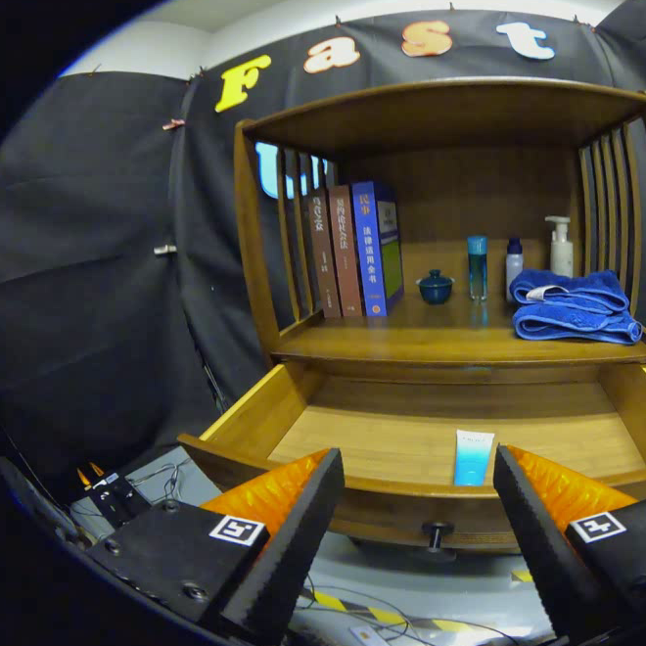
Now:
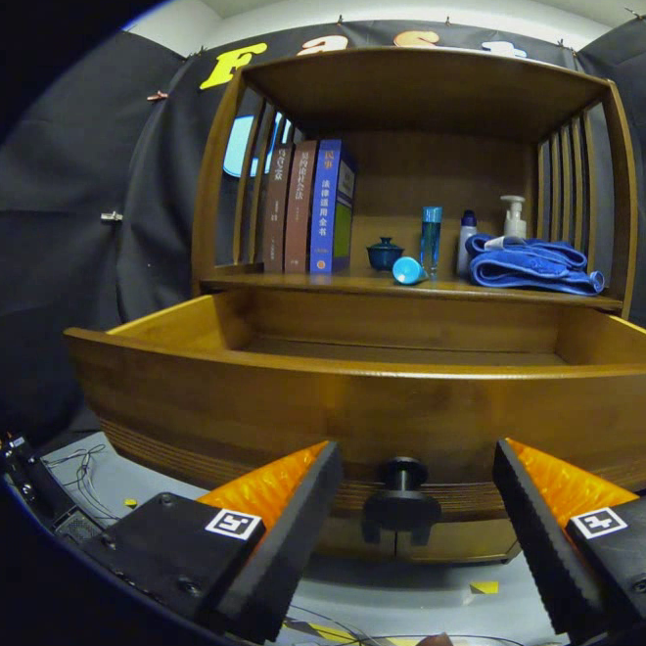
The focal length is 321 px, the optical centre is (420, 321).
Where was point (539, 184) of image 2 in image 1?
[585, 194]
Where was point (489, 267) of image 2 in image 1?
[531, 322]
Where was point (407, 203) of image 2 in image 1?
[453, 226]
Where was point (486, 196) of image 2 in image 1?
[533, 207]
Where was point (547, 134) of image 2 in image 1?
[588, 141]
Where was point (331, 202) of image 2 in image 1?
[375, 247]
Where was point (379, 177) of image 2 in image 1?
[420, 202]
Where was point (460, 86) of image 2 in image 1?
[484, 111]
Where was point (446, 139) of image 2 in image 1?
[483, 153]
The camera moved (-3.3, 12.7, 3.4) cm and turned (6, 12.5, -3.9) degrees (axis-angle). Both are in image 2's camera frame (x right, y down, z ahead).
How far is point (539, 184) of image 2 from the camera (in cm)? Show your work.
Same point in image 1: (585, 194)
Lens distortion: too large to triangulate
Depth by eye: about 60.8 cm
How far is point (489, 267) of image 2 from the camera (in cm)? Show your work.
Same point in image 1: (531, 322)
Lens distortion: too large to triangulate
Depth by eye: about 40.0 cm
